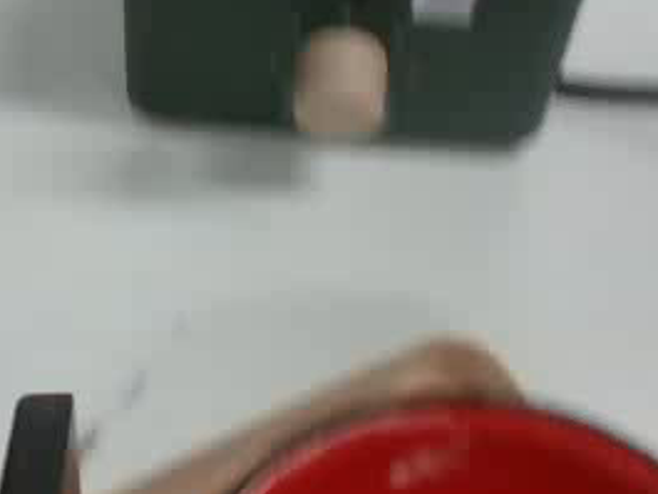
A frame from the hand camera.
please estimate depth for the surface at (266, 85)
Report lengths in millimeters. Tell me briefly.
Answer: Somewhere near 470 millimeters.
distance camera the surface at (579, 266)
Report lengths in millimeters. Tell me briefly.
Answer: Its depth is about 483 millimeters.
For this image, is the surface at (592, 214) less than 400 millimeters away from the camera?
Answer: no
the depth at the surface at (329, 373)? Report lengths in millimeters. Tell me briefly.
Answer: Somewhere near 458 millimeters.
